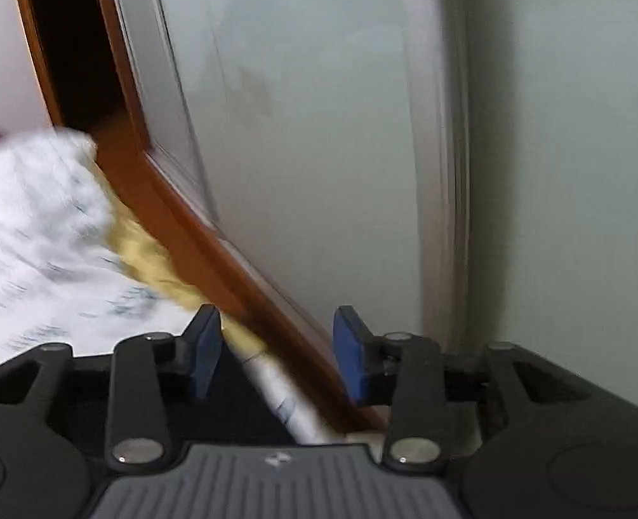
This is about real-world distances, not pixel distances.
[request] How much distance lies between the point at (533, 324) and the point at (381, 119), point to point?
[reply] 24.5 cm
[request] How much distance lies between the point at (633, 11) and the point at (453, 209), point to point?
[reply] 22.3 cm
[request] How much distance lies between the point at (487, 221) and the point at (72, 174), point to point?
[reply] 42.1 cm
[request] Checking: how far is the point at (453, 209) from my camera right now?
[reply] 39.3 cm
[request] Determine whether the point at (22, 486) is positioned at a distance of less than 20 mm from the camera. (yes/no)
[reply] No
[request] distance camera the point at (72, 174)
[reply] 45.1 cm
